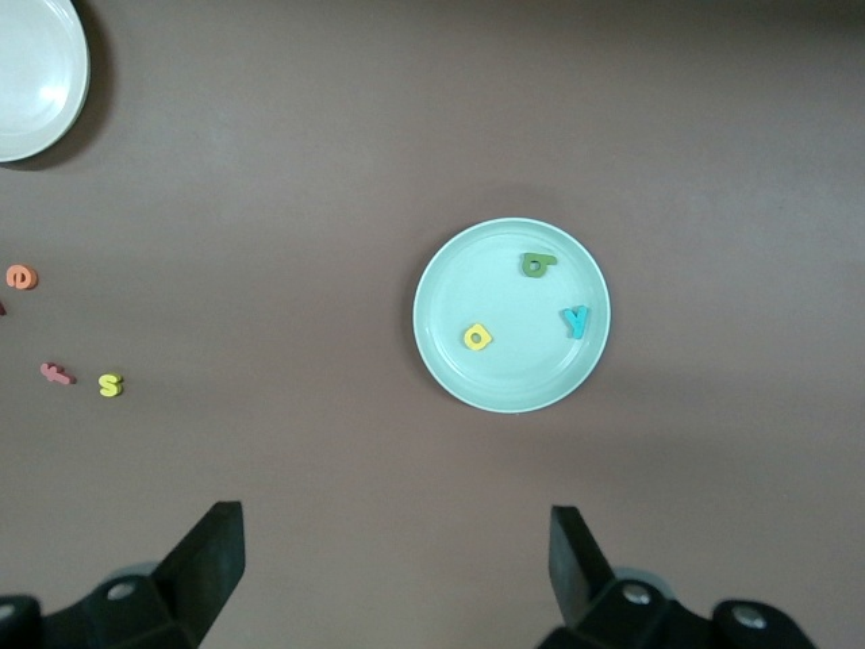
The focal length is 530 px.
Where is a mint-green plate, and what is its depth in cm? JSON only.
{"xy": [538, 357], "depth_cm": 55.3}
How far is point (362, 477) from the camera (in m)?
0.583
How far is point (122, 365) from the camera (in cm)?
56.7
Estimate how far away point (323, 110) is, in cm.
52.1
